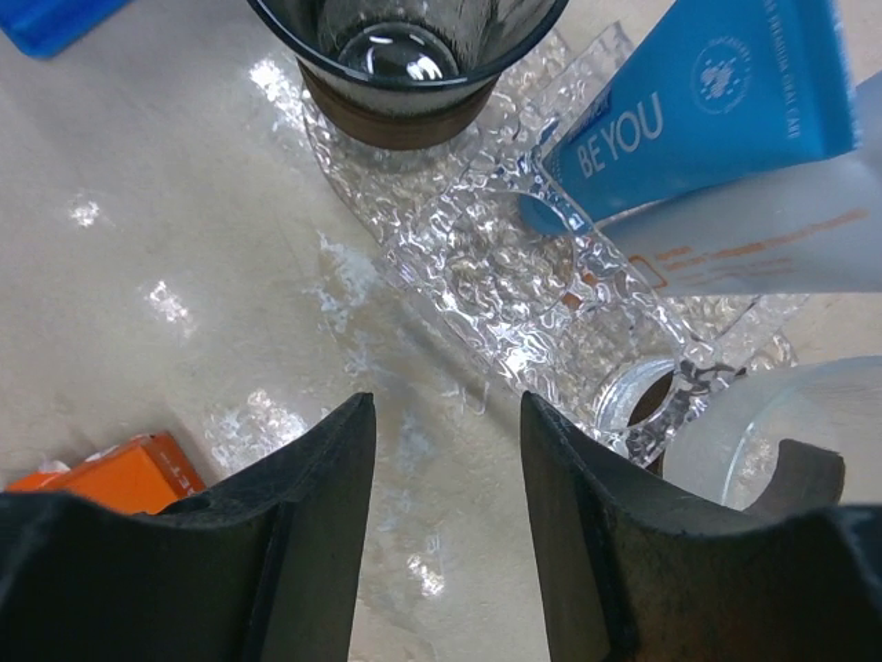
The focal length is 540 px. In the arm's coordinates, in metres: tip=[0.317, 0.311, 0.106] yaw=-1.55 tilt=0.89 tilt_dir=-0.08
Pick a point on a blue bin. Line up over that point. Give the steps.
Blue bin: at (42, 26)
Where the gripper would land: (425, 382)
Gap right in the picture ≈ -0.144 m
Gap up in the picture ≈ 0.135 m
Picture right, in the arm's axes = (cos(yaw), sin(yaw)) = (cos(-1.55), sin(-1.55)) = (0.021, -1.000)
Picture up, in the arm's axes = (-sin(yaw), cos(yaw)) = (1.000, 0.021)
Move = gap right × picture right + gap up × picture up = -0.144 × (0.021, -1.000) + 0.135 × (1.000, 0.021) = (0.132, 0.147) m
Goal = tip + move = (0.317, 0.311) + (0.132, 0.147) = (0.449, 0.458) m
Length of the move = √(0.132² + 0.147²) = 0.198 m
Lined up to begin with (within 0.02 m)? 0.198 ≥ 0.02, so no
